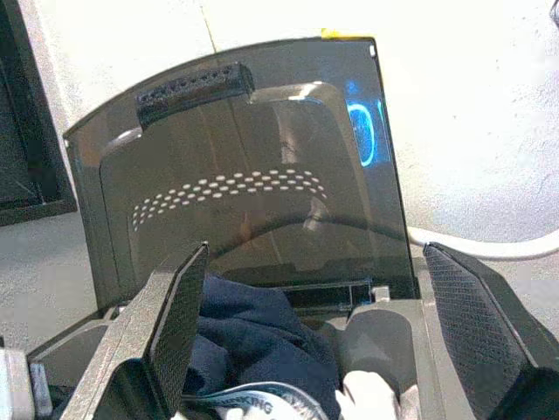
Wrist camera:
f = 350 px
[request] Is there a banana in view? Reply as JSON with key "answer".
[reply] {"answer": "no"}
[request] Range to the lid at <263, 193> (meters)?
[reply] 0.429 metres
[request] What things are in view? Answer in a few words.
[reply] Washing machine, raised lid, clothes, white hose, wall, gripper fingers
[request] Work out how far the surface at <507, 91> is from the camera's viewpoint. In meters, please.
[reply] 0.483 metres
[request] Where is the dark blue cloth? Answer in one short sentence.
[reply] The dark blue cloth is in the opening of the machine, below the raised lid.
